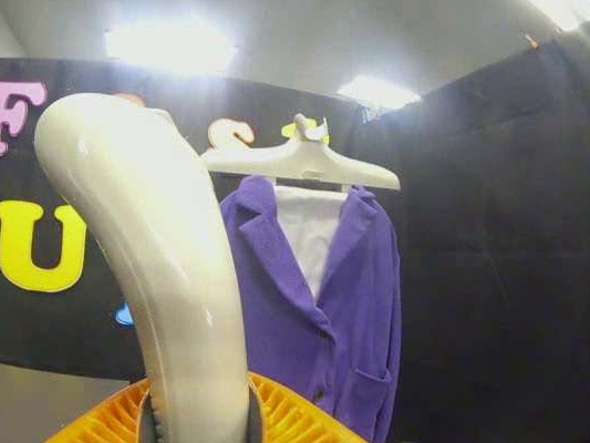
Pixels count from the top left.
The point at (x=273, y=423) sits 9.8 cm from the camera.
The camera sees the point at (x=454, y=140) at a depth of 95.9 cm.
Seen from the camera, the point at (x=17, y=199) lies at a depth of 76.0 cm.
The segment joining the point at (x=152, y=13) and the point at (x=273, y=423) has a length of 275.7 cm.
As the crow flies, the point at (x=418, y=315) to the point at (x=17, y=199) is 122.0 cm.
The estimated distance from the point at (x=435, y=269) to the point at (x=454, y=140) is 42.1 cm.
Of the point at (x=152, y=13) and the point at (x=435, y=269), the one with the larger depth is the point at (x=152, y=13).
